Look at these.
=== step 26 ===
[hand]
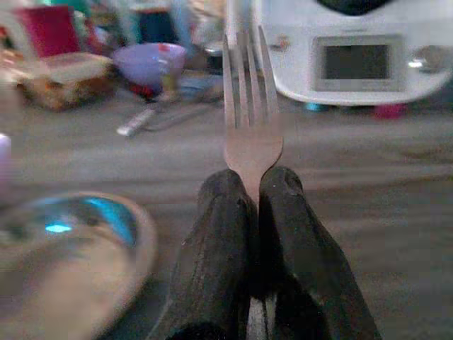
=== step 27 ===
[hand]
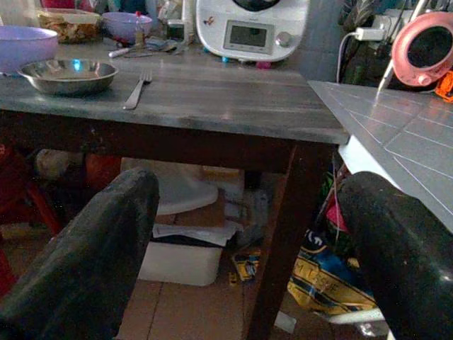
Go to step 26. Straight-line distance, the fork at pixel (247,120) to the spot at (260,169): 0.025 m.
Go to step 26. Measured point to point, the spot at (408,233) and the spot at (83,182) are 0.281 m apart.
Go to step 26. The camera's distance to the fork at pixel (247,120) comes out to 0.116 m.
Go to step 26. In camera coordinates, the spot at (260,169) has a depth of 0.101 m.
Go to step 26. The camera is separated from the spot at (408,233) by 0.197 m.
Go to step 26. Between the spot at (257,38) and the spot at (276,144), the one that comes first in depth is the spot at (276,144).
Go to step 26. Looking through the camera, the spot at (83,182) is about 0.279 m away.
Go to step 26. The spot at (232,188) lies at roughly 0.080 m from the camera.
